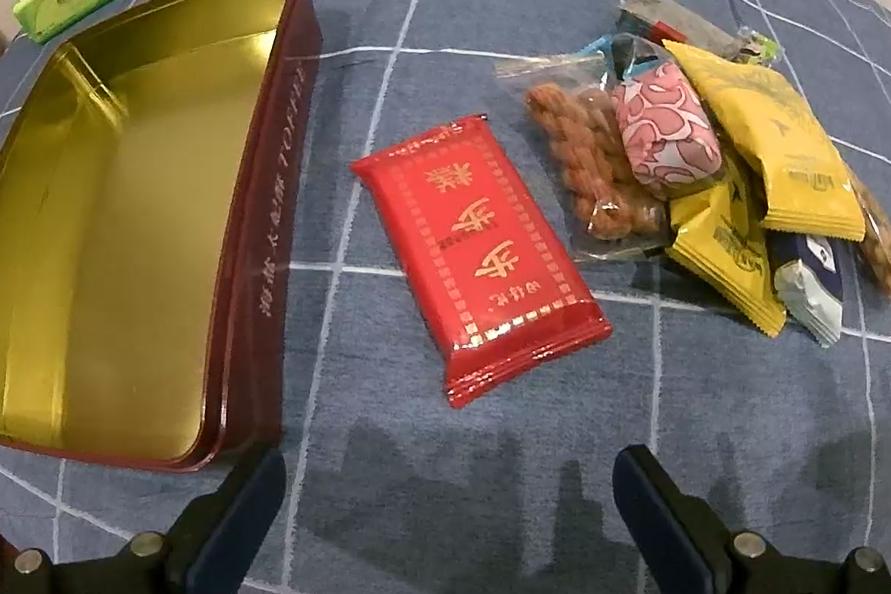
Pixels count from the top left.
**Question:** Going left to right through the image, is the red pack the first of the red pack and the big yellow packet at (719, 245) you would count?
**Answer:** yes

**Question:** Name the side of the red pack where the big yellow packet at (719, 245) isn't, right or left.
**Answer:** left

